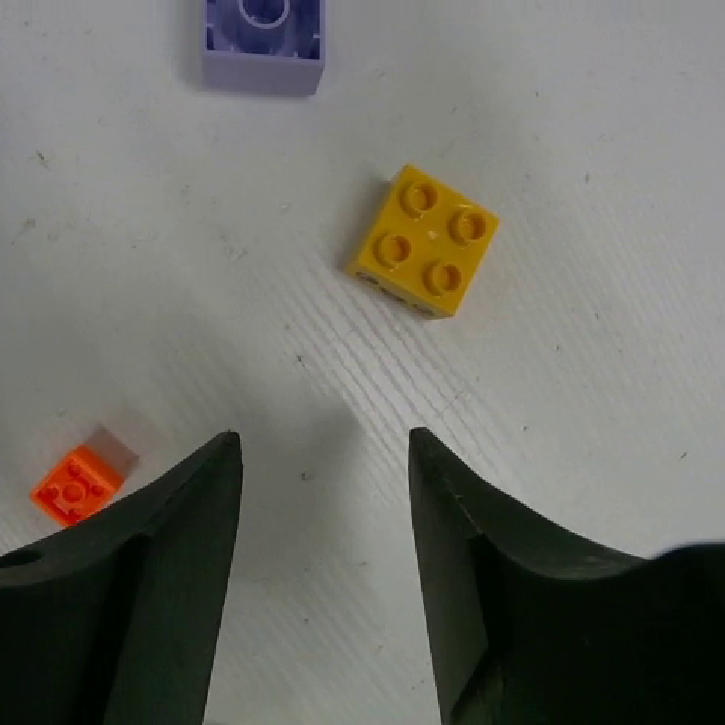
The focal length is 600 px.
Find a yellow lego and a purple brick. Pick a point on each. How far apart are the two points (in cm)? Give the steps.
Yellow lego: at (422, 252), depth ≈ 16.4 cm
Purple brick: at (263, 44), depth ≈ 15.6 cm
Difference in the image plane ≈ 6.9 cm
Depth difference = 16.4 − 15.6 = 0.8 cm
Straight-line distance = √(difference in the image plane² + depth difference²) = √(6.9² + 0.8²) = 6.9 cm
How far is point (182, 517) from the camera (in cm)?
9.5
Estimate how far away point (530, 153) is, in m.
0.189
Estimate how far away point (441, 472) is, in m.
0.111
